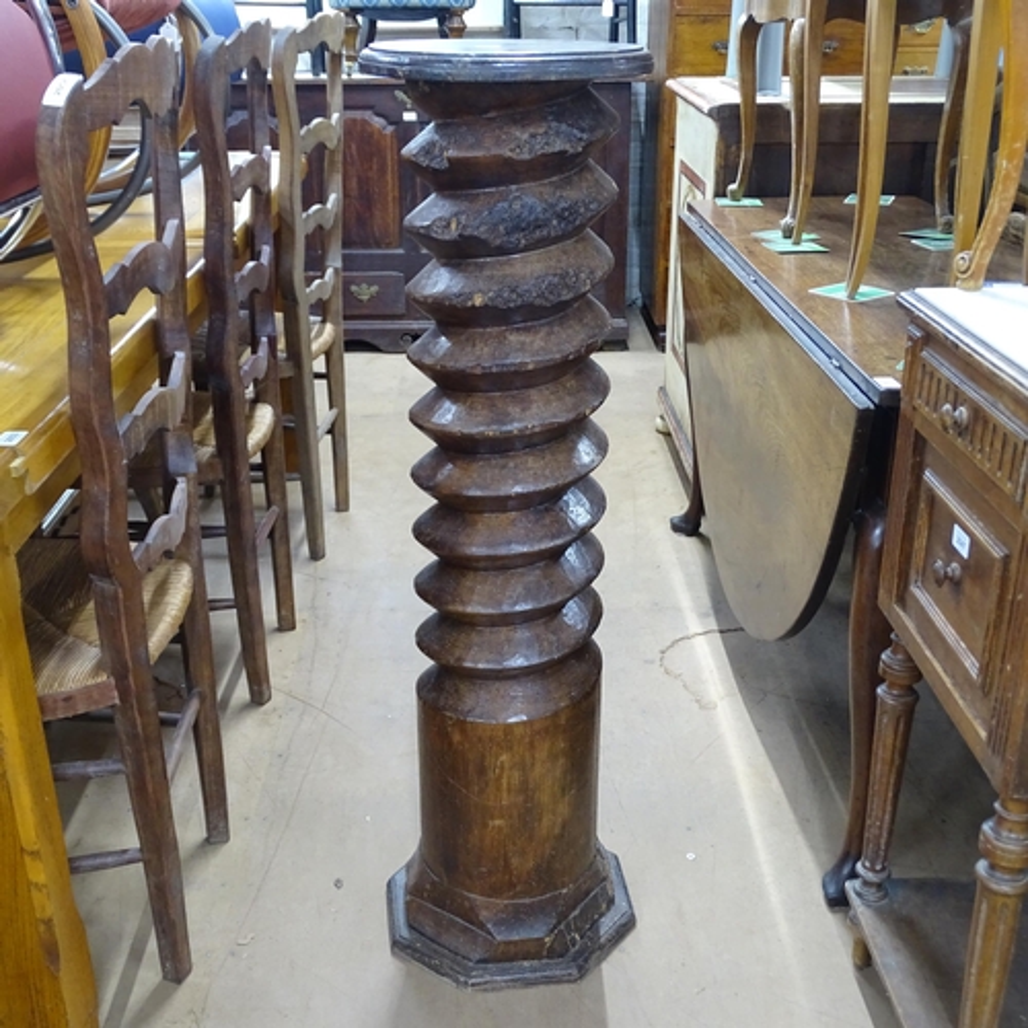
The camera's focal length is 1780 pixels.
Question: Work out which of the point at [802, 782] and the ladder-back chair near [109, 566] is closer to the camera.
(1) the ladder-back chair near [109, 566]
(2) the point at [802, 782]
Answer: (1)

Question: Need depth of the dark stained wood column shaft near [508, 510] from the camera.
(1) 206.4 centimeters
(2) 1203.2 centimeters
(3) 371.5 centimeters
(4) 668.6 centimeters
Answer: (1)

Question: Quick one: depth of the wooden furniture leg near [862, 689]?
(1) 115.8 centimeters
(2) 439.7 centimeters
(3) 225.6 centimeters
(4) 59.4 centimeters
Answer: (3)

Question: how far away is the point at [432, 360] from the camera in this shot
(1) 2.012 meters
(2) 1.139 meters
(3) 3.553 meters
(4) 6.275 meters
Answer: (1)

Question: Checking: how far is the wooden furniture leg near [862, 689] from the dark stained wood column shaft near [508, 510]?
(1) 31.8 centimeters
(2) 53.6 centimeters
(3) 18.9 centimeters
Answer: (2)

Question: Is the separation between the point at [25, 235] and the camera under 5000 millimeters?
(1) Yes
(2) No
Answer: (1)

